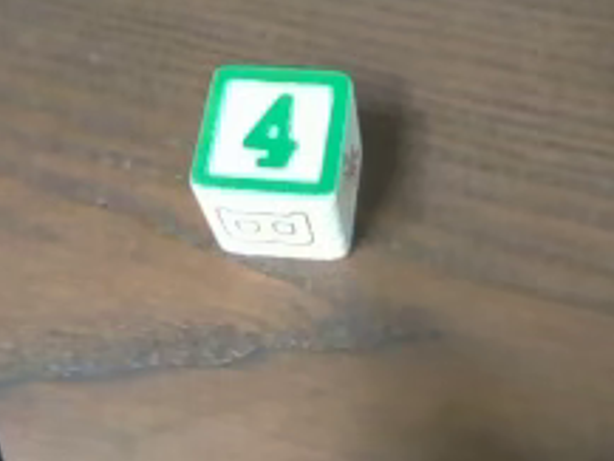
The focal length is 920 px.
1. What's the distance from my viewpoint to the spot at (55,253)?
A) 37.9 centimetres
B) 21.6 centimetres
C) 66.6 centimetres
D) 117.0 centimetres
B
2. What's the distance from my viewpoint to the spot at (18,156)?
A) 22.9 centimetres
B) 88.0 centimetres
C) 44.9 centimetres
A
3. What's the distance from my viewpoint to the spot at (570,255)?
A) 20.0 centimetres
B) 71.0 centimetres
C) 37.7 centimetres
A
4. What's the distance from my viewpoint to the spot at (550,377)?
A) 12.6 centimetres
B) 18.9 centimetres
B
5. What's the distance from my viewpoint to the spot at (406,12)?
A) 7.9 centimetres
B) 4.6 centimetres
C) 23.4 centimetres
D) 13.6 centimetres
C
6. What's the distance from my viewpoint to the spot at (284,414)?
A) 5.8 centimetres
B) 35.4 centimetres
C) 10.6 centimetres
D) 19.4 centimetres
D
